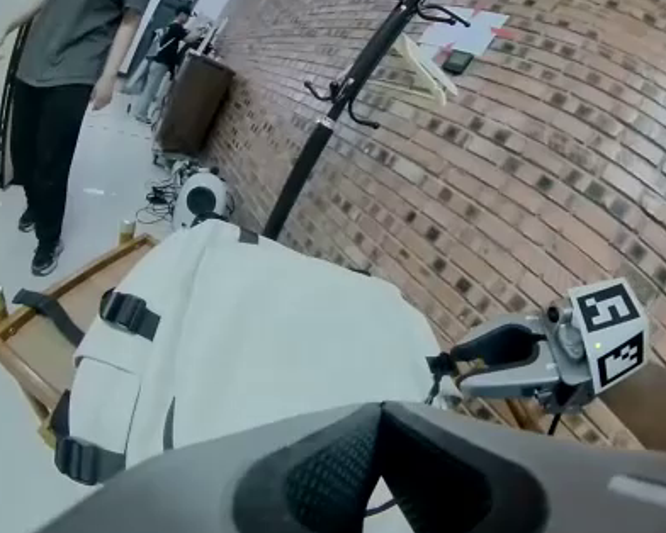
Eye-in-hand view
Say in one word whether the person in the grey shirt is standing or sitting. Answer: Standing
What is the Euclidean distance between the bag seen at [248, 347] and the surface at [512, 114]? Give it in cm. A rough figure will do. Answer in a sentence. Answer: I'd say 85 centimetres.
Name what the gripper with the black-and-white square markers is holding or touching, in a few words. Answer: A black strap or loop on the white bag
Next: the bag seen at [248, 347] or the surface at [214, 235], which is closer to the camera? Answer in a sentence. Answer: The bag seen at [248, 347] is nearer the lens.
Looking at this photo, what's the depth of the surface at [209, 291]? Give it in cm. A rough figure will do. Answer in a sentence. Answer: That's 25 centimetres.
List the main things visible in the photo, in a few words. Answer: White bag, coat rack, brick wall, grippers, people, wooden tray
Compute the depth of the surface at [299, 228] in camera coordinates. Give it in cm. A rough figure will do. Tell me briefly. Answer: 120 centimetres or so.
